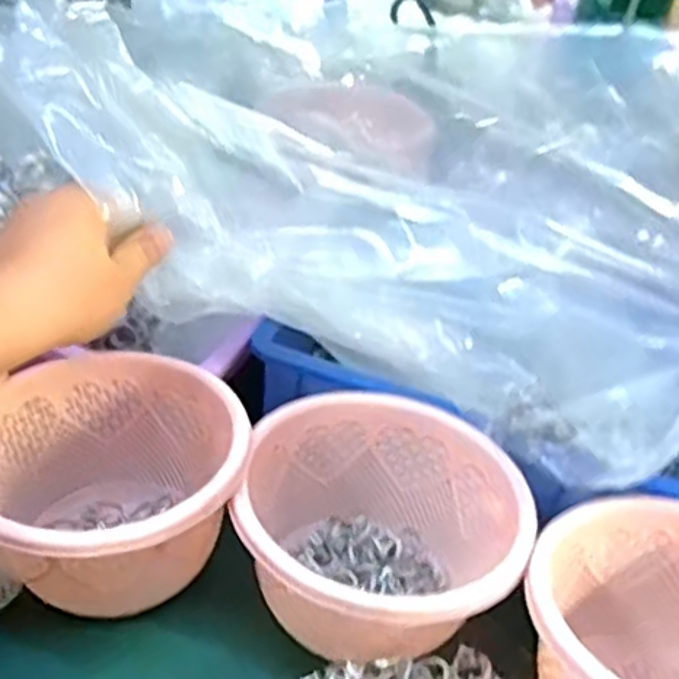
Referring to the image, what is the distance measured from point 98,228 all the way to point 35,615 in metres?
0.199

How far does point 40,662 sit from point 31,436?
0.424ft

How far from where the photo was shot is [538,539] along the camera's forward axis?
1.310ft

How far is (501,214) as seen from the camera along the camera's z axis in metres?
0.505

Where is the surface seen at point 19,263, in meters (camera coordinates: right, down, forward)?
(-0.145, -0.034, 0.377)

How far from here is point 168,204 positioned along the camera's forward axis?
0.439m

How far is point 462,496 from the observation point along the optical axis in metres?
0.464

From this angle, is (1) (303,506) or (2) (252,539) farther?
(1) (303,506)

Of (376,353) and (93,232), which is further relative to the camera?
(376,353)

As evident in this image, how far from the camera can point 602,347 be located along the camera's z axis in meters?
0.462

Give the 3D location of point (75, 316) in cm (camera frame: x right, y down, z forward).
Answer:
(-12.2, -1.0, 38.1)

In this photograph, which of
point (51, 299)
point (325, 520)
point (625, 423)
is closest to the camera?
point (51, 299)

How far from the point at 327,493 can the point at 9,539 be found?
7.66 inches

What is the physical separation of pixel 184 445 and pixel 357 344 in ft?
0.383

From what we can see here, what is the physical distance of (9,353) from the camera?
0.363 m

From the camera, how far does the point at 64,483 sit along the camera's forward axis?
0.478m

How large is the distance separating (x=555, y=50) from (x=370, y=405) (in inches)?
11.45

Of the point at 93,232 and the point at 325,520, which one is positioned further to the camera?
the point at 325,520

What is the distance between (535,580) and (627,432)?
0.106m

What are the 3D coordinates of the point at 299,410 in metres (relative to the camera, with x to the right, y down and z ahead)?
(-0.022, 0.039, 0.454)

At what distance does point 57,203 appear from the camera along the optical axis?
403mm

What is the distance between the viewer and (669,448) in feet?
1.440

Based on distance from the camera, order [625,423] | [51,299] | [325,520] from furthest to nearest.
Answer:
[325,520], [625,423], [51,299]
